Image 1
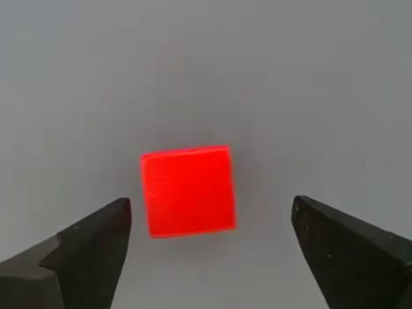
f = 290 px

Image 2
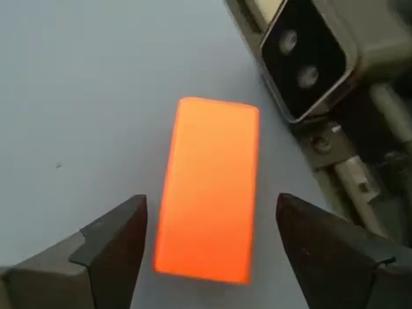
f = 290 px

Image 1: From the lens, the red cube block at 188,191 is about 0.101 m away.
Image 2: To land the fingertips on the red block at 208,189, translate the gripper 0.003 m to the left, 0.014 m up and 0.010 m back.
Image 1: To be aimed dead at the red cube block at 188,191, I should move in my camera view up.
